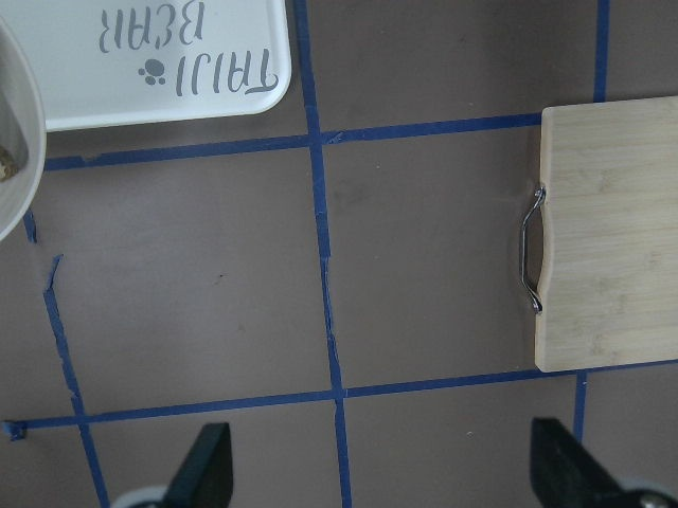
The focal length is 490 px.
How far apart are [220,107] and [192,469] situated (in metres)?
0.329

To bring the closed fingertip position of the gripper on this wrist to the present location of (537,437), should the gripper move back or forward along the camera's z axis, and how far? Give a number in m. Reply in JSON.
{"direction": "back", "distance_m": 0.019}

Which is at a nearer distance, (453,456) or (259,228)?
(259,228)

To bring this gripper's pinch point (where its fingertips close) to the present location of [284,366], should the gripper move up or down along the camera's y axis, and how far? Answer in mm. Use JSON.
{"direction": "down", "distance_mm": 49}

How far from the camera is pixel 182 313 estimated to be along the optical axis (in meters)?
0.440

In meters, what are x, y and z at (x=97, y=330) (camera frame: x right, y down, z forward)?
(-0.222, 0.072, 0.438)

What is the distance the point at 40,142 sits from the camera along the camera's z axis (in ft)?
0.944

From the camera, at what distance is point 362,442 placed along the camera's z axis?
48.9 cm

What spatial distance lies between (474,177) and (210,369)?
0.297m

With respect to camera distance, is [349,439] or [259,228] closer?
[259,228]

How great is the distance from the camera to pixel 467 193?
0.424 metres

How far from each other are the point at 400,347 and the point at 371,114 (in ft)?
0.703

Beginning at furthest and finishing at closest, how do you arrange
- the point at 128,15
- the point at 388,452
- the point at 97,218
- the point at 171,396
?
the point at 388,452 → the point at 171,396 → the point at 97,218 → the point at 128,15

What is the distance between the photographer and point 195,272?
1.413 ft

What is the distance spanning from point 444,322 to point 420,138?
171mm

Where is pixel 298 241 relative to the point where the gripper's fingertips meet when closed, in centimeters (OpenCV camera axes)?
(-5.2, -6.8, 26.9)

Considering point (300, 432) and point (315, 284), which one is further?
point (300, 432)

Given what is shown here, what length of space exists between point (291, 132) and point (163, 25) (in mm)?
125

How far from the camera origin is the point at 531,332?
46.4cm

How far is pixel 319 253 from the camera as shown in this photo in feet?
1.421

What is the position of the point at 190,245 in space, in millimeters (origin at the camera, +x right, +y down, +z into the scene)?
(-134, -5, 424)

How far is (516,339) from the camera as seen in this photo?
1.526ft

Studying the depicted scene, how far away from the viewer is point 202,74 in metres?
0.387

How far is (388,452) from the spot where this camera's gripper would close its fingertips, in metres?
0.365

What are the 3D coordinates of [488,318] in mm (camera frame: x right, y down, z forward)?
(134, 63, 458)

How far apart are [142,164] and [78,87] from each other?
0.074m

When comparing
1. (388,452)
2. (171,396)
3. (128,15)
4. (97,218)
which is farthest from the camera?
(388,452)
